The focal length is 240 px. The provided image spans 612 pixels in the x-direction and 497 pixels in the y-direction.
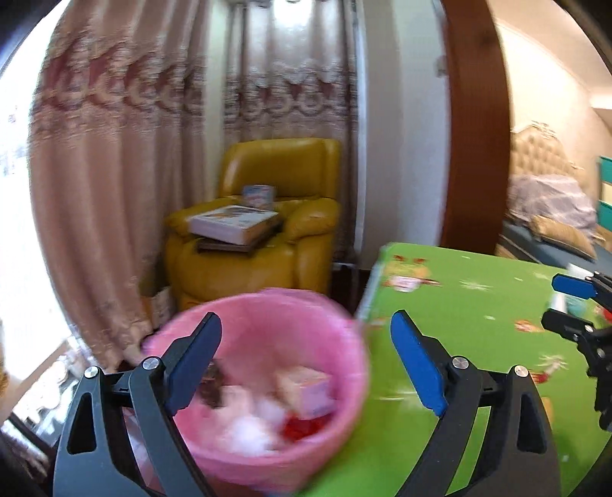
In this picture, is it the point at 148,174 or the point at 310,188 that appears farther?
the point at 310,188

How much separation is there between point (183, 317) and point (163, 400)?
0.244 metres

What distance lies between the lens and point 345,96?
4.695ft

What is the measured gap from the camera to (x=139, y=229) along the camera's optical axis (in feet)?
3.219

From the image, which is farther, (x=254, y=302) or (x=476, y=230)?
(x=476, y=230)

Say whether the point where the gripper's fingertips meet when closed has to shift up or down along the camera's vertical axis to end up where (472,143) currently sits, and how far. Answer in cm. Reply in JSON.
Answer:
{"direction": "up", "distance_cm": 40.5}

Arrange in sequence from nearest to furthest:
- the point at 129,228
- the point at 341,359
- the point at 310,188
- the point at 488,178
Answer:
the point at 341,359, the point at 488,178, the point at 129,228, the point at 310,188

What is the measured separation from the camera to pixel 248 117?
1639mm

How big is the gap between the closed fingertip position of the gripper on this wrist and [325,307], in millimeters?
158

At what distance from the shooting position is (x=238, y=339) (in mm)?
327

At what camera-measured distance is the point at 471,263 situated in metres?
0.453

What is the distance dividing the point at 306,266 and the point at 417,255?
1.781ft

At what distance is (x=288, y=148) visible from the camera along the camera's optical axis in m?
1.443

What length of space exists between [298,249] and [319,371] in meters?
0.735

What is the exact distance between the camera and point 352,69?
1.319m

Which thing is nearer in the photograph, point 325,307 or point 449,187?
point 325,307

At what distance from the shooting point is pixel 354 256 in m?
1.900

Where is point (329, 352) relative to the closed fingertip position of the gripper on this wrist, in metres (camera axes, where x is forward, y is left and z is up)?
(0.140, -0.026, -0.088)

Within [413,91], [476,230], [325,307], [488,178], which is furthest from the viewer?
[413,91]

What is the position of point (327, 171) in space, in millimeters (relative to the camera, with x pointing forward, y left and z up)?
(1466, -124, 521)

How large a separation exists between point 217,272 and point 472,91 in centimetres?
124.8

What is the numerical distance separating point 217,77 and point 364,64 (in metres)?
1.088

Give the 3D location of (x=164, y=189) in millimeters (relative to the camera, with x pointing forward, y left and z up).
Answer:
(1148, 833, 364)

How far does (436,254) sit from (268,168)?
4.089 ft

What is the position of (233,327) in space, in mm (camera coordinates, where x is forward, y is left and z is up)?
(318, 108, -109)

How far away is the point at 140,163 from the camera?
905 mm

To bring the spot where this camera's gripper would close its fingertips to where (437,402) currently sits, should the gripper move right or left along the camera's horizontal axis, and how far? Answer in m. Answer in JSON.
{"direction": "right", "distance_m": 0.045}
